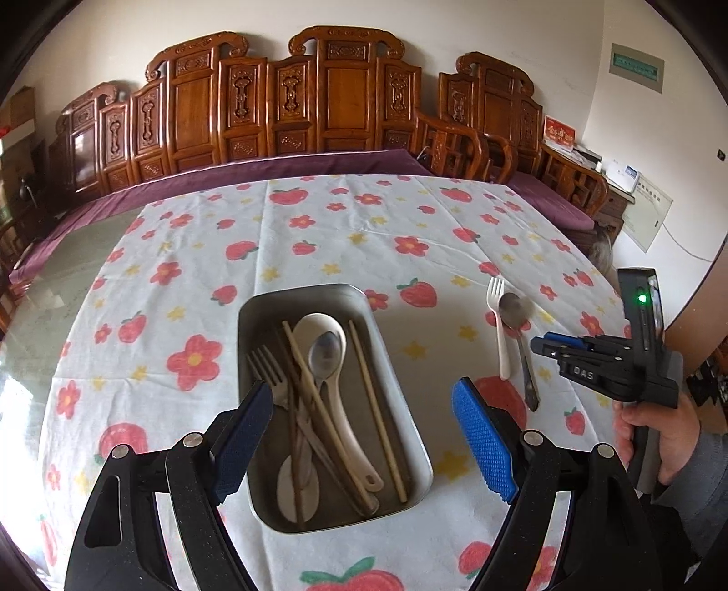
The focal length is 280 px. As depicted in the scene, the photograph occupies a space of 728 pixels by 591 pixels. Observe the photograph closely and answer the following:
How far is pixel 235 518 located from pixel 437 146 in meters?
1.206

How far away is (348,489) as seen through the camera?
0.189 metres

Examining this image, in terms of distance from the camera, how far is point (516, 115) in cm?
110.4

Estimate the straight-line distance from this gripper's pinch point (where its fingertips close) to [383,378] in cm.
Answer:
11.2

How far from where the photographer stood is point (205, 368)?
0.255 m

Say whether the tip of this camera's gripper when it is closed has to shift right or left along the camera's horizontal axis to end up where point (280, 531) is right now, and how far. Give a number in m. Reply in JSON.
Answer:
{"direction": "left", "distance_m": 0.051}

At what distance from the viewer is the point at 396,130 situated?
1100 mm

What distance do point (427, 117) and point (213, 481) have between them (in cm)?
129.6

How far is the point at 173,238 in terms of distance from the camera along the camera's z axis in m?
0.409

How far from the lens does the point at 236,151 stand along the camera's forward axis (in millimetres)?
1010

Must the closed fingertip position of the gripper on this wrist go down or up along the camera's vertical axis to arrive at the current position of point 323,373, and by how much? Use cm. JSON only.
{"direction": "down", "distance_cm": 2.4}

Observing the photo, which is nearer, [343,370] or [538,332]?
[343,370]

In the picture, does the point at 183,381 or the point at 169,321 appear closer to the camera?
the point at 183,381

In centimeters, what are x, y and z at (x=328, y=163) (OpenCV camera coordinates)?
(-13.4, -55.7, 96.4)

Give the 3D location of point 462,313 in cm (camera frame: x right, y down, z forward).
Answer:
(12.5, 0.5, 33.7)

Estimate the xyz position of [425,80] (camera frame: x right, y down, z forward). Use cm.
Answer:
(30.3, -111.8, 100.4)

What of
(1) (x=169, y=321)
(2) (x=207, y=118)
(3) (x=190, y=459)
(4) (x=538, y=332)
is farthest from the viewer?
(2) (x=207, y=118)

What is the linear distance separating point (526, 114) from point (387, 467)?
178.3 centimetres

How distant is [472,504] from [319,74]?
1410 mm

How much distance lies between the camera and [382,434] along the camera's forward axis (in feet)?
0.739

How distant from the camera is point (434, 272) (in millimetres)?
386

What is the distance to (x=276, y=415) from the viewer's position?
22.9cm

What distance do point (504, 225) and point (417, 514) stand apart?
1.795 ft

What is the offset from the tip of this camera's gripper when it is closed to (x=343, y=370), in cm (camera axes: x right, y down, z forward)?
(-2.0, 2.5, 13.8)

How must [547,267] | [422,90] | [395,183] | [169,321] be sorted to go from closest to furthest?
[169,321], [547,267], [395,183], [422,90]

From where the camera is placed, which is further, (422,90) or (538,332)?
(422,90)

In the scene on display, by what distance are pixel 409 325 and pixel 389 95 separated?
3.961ft
